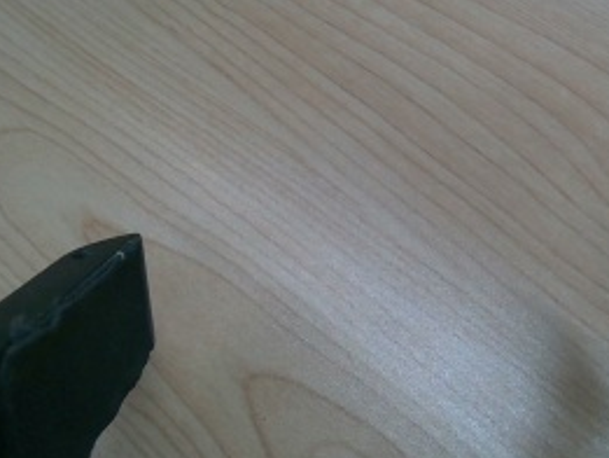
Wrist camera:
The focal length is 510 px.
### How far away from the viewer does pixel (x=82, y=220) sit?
13.3 cm

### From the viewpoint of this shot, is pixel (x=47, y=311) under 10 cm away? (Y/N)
Y

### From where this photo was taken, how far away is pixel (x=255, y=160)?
13.8 cm

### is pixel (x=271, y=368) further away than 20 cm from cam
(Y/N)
N

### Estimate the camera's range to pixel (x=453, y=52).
15.1 cm

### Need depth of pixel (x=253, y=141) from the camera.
14.1 cm

